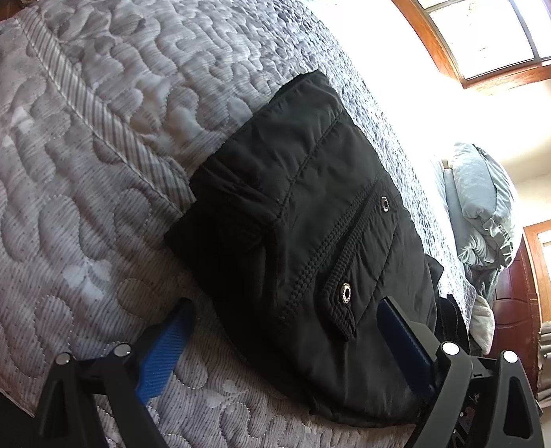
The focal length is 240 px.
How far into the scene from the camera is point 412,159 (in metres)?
0.704

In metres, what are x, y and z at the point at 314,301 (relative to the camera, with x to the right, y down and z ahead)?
(0.019, 0.038, 0.112)

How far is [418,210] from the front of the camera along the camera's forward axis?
1.723ft

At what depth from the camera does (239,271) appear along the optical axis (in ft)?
0.311

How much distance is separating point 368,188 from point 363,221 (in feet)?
0.089

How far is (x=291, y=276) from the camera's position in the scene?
10.6 centimetres

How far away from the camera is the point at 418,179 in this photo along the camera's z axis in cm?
68.7

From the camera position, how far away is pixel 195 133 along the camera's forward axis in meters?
0.124

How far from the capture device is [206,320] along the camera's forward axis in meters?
0.109

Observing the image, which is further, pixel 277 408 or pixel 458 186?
pixel 458 186

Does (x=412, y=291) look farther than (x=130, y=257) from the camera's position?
Yes

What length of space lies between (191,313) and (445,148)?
2.004m

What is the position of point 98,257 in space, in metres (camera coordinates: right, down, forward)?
(-0.076, 0.013, 0.082)

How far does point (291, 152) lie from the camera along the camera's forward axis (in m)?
0.111

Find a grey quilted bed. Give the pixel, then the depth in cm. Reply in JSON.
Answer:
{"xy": [109, 101], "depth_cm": 9.4}

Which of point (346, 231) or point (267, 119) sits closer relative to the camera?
point (267, 119)

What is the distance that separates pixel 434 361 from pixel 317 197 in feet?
0.318

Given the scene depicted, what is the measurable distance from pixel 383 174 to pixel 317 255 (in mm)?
110
